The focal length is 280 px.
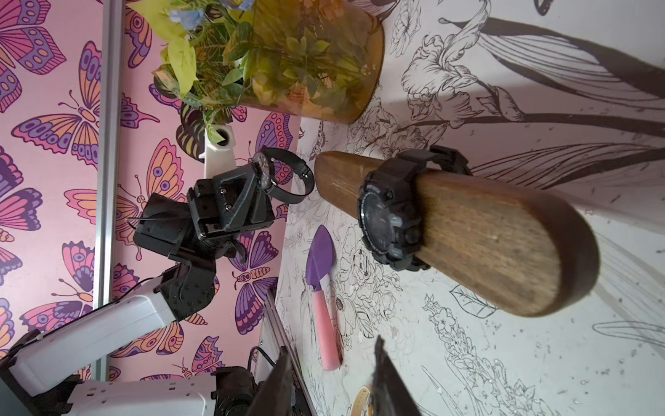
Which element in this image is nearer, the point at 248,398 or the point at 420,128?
the point at 420,128

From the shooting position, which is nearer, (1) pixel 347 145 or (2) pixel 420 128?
(2) pixel 420 128

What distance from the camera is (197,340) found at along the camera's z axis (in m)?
0.774

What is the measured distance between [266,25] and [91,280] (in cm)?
67.9

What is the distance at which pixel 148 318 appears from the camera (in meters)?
0.393

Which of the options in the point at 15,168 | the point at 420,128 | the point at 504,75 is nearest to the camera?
the point at 504,75

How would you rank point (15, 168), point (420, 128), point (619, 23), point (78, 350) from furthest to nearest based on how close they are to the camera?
point (15, 168), point (78, 350), point (420, 128), point (619, 23)

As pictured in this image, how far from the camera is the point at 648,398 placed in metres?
0.136

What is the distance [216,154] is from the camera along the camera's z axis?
0.380 m

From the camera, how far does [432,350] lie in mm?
255

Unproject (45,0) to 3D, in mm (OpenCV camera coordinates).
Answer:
(-533, -358, 522)

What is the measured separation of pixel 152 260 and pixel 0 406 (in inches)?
14.80

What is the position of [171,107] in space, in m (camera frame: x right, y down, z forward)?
(-0.363, -0.211, 0.635)

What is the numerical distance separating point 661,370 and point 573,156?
0.106m

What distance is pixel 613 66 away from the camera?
157 mm

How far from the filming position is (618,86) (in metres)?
0.155

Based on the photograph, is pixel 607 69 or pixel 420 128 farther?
pixel 420 128

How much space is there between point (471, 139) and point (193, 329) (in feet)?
2.642

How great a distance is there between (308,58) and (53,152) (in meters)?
0.593

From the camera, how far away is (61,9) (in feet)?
1.749

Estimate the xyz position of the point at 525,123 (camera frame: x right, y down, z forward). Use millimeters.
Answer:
(134, -55, 198)

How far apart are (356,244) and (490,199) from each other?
27.4cm

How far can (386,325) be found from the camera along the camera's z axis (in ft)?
1.040
